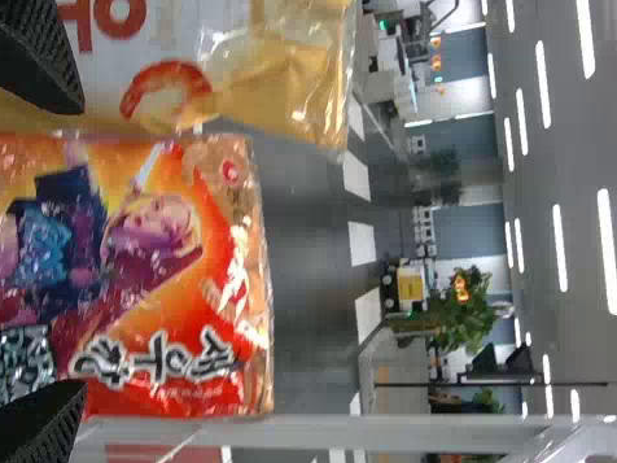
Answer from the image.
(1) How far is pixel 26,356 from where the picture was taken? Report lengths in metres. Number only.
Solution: 0.228
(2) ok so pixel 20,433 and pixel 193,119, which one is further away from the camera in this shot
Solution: pixel 193,119
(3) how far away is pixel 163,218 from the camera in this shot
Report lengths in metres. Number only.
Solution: 0.242
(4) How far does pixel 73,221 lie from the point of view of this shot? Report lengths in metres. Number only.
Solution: 0.233
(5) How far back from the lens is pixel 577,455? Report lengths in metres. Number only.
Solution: 0.241
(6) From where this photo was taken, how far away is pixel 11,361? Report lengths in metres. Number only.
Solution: 0.225
